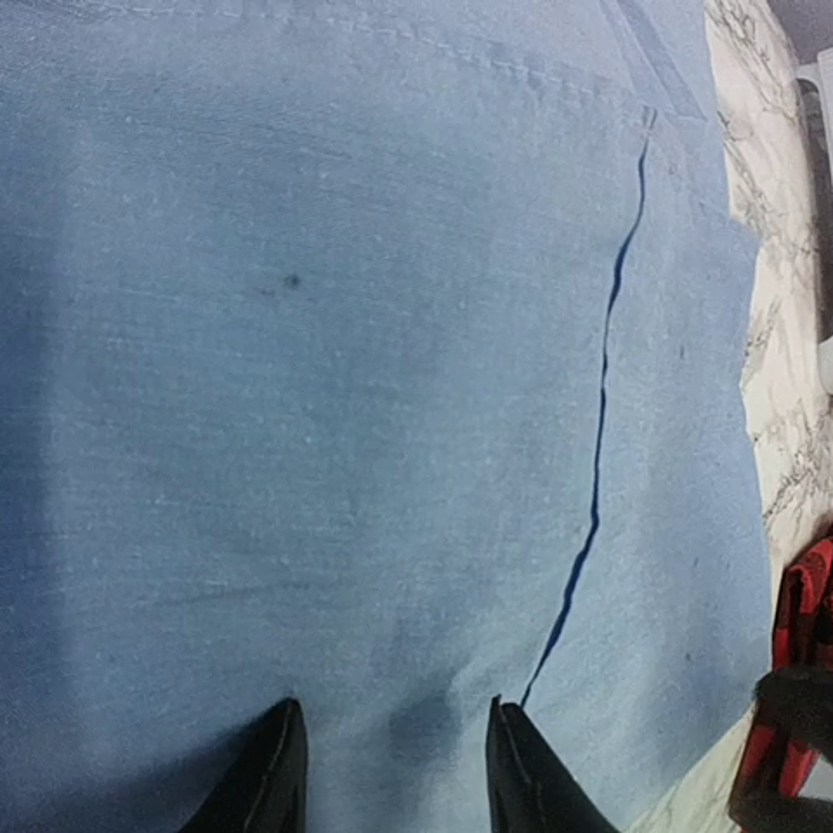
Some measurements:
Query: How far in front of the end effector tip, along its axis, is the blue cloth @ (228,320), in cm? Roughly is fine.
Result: 1 cm
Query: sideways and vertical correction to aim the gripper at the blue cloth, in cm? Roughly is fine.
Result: Left by 2 cm; up by 7 cm
